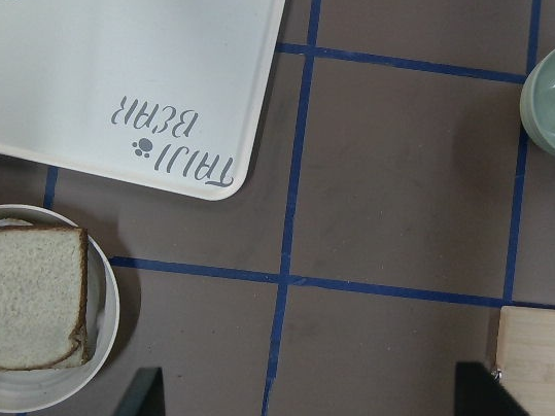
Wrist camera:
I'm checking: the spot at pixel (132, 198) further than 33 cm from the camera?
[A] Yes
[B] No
[A]
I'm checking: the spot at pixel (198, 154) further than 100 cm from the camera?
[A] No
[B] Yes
[A]
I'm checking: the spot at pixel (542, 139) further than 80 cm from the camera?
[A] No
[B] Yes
[A]
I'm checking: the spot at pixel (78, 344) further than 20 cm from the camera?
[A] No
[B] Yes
[B]
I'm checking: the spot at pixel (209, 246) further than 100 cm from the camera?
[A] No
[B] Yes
[A]
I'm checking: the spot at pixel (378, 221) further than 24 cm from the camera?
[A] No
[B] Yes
[B]
